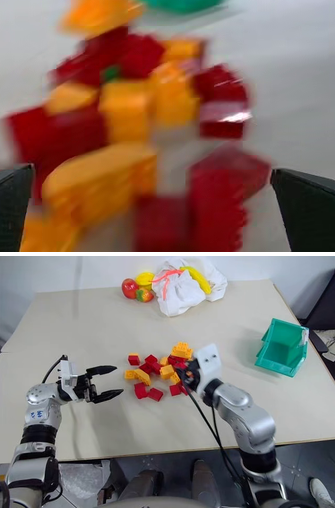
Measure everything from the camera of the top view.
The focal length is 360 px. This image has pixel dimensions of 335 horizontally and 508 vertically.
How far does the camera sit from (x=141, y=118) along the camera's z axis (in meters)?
0.244

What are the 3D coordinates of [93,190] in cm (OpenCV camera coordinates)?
(-3.8, 3.4, 17.9)

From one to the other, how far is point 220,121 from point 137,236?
11.3 centimetres

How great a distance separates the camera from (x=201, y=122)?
0.843ft

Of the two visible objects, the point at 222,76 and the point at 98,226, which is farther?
the point at 222,76

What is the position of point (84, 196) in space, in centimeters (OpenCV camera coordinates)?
(-4.3, 3.6, 17.7)

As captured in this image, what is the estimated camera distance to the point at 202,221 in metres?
0.166

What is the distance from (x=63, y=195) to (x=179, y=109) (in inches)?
4.76

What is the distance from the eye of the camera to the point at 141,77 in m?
0.279

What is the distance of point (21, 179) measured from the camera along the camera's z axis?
0.088m

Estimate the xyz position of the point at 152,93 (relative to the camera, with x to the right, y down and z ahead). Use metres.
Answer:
(-0.011, -0.023, 0.261)

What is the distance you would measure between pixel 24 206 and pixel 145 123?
0.522 feet

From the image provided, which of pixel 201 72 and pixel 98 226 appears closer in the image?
pixel 98 226

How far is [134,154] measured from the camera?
19.3 centimetres

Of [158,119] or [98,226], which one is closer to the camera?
[98,226]

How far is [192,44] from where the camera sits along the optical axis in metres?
0.320

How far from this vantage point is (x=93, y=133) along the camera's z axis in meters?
0.230

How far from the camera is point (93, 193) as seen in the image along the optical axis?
180 mm

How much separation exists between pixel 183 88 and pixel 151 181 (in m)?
0.087

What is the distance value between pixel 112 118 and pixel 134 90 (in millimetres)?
31

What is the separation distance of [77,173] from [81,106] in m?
0.082
